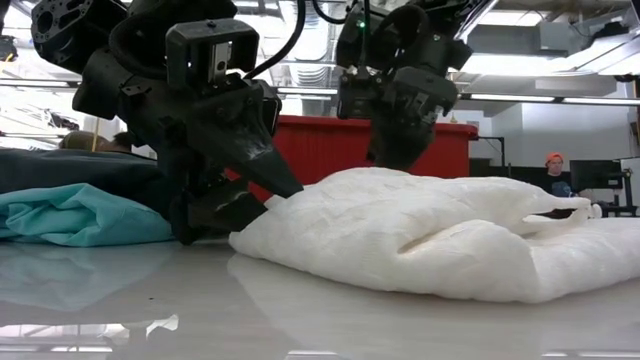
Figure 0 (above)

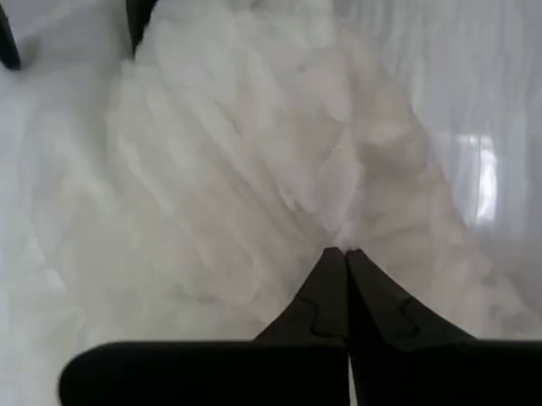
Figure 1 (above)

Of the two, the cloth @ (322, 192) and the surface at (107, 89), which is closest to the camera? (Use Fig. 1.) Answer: The cloth @ (322, 192).
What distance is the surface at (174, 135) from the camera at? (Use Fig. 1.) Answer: 161 mm.
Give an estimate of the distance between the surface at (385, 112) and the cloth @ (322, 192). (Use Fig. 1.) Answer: 40 mm.
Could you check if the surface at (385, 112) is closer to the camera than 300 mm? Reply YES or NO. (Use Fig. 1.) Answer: YES.
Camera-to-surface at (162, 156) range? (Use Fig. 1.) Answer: 162 mm.
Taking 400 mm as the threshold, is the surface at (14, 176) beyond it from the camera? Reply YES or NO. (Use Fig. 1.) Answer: NO.
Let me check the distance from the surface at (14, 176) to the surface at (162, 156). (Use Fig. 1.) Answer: 88 mm.
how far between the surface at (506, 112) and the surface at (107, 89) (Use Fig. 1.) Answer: 177 mm.
